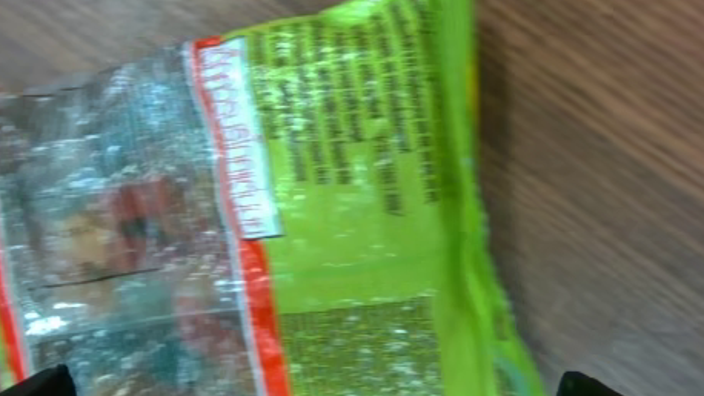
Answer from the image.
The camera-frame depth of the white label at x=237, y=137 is 12.2 cm.
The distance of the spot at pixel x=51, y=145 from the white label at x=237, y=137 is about 5.4 cm.
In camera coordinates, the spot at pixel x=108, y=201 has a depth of 12.9 cm.
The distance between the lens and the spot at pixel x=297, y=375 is 12.9 cm.
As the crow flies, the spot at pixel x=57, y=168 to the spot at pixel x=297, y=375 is 8.6 cm.
